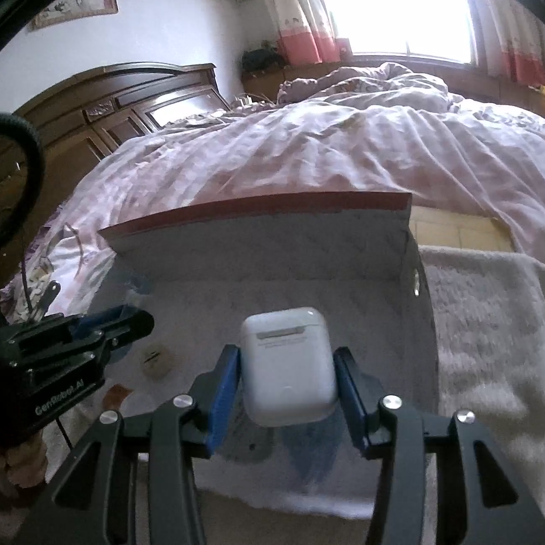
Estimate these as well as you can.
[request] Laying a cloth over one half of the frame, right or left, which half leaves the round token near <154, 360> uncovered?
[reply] Right
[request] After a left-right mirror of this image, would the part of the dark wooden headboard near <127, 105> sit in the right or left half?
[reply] Right
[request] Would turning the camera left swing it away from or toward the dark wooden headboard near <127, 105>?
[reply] Toward
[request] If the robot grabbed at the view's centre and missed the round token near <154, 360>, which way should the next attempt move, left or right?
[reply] Left
